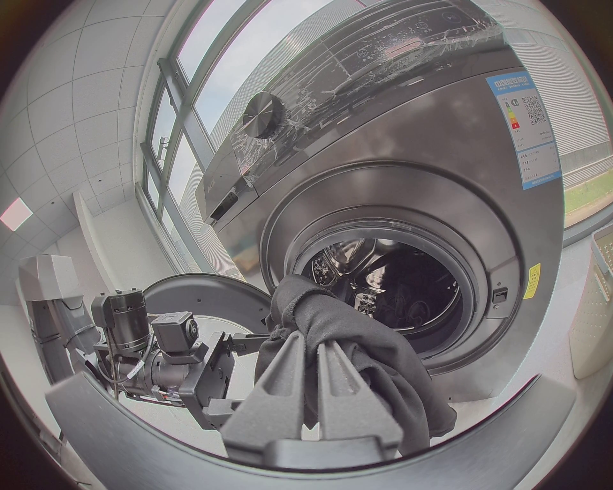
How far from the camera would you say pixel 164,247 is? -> Looks like 273.2 centimetres.
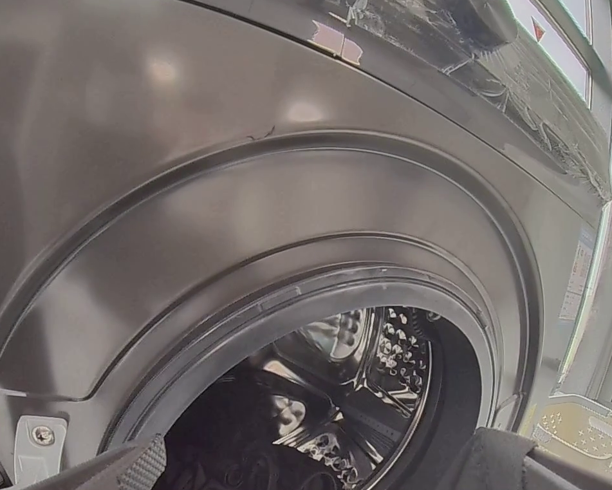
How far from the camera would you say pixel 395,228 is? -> Looks like 18.7 centimetres.
